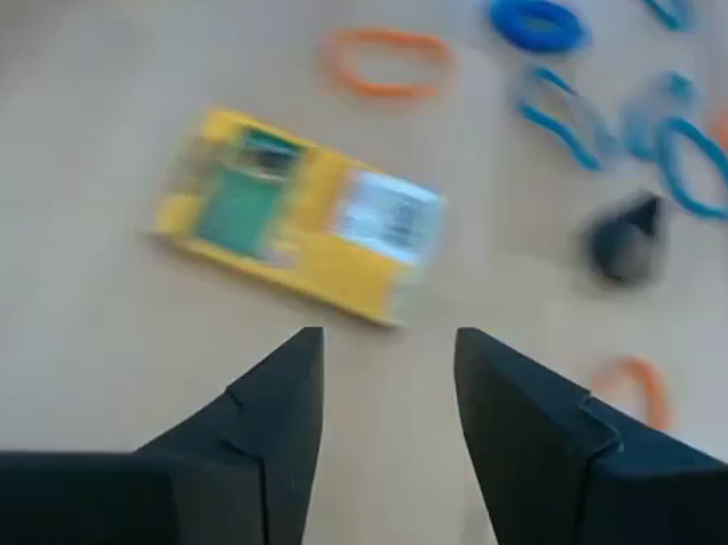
Question: depth from camera for the orange coil at (425, 45)
A rough figure will do. Use a full sentence.
Answer: The camera is separated from the orange coil at (425, 45) by 299 millimetres.

Question: How long is the orange coil at (425, 45) in actual size? A rough figure will do. Use a full sentence.
Answer: Lengthwise, the orange coil at (425, 45) comes in at around 70 millimetres.

